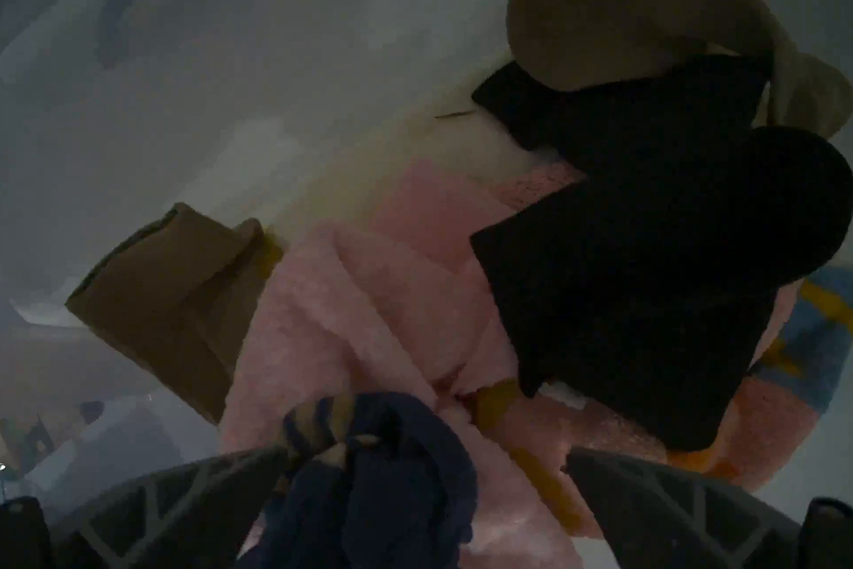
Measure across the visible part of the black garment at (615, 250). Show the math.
Physical span ≈ 12.5 cm
Endpoints: (473, 249), (832, 254)
Span in pixels = √((832 − 473)² + (254 − 249)²) = 359 px
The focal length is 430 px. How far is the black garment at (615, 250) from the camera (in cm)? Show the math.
Depth = focal length × physical span / span in pixels = 430 × 12.5 / 359 = 15.0 cm
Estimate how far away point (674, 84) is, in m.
0.169
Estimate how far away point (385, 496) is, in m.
0.123
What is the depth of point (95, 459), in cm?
23.3
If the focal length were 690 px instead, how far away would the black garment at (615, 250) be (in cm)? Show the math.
Depth = focal length × physical span / span in pixels = 690 × 12.5 / 359 = 24.0 cm
